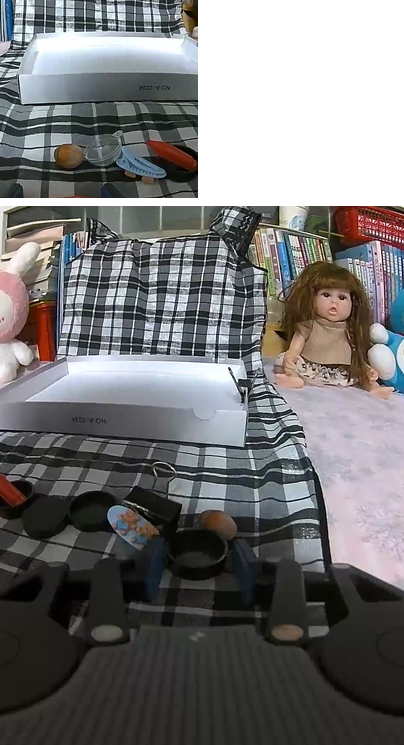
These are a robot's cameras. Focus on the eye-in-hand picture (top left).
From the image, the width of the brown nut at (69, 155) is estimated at two centimetres.
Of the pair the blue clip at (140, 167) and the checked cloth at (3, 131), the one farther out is the checked cloth.
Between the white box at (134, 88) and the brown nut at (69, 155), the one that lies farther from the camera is the white box.
